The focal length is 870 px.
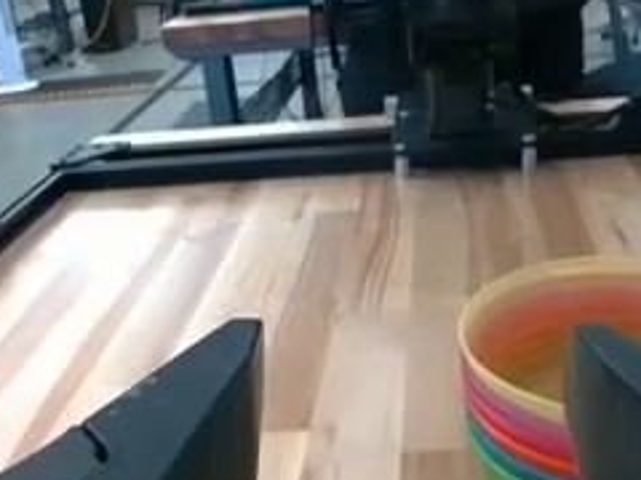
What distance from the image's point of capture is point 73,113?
4674mm

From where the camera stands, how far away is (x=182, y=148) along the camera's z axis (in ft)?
2.840

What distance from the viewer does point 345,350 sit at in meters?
0.494

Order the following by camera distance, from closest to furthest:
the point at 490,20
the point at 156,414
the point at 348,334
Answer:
the point at 156,414
the point at 348,334
the point at 490,20

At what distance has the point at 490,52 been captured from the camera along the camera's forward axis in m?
0.747

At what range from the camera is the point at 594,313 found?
1.231 feet

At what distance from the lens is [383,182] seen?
2.489ft

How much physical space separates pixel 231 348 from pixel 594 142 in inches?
27.94

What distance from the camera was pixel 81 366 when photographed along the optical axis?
1.684ft

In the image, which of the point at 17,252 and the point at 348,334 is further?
the point at 17,252

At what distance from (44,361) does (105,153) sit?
1.235 feet

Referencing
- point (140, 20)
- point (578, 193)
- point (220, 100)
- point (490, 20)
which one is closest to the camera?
point (490, 20)

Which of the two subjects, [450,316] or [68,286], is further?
[68,286]

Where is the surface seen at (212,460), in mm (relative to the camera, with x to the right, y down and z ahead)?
(-10, 21, 82)

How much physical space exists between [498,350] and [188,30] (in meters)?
1.561

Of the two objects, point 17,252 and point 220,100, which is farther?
point 220,100

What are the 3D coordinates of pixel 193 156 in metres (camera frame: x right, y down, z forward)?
(-0.125, -0.084, 0.859)

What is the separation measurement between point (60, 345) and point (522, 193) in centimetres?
37.5

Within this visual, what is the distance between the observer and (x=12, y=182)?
3.765 meters

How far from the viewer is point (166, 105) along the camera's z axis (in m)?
4.521

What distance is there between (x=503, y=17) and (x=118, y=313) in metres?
0.323

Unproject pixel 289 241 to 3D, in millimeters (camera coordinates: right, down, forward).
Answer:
(-23, 1, 655)

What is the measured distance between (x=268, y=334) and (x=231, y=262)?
11.9 centimetres
